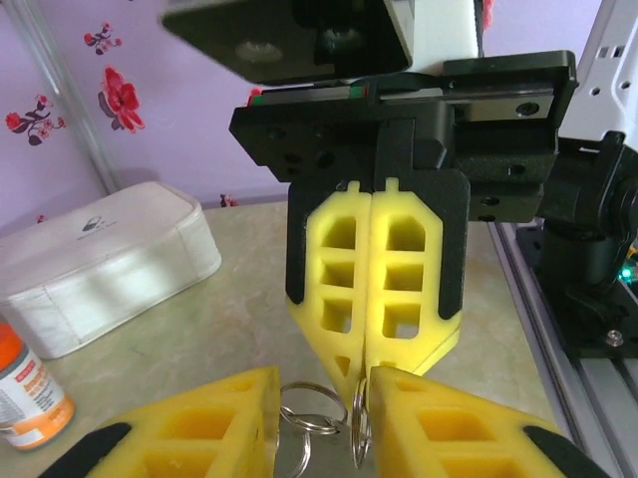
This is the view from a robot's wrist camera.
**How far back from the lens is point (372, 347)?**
~11.0 cm

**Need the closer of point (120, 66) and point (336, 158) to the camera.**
Point (336, 158)

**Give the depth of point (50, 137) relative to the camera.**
~71.0 cm

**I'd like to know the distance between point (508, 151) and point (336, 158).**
~5.6 cm

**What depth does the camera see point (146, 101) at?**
~72.4 cm

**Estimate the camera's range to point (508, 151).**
~12.6 cm

